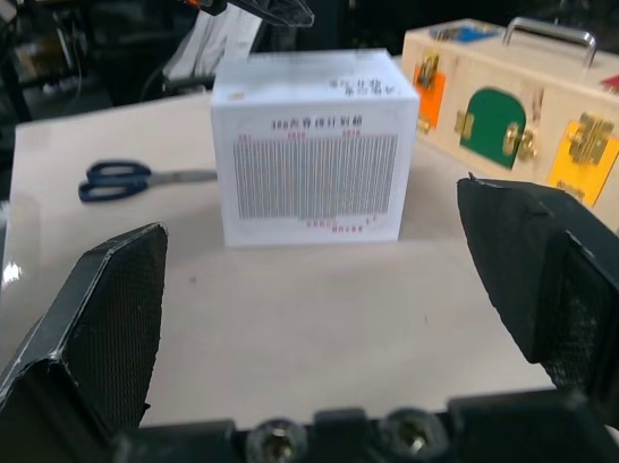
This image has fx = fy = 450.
The estimated depth of the white box at pixel (313, 128) from the camera is 35.5cm.
The width of the white box at pixel (313, 128) is 16.1cm.
The scissors at pixel (115, 180) sits 49.4cm from the camera.
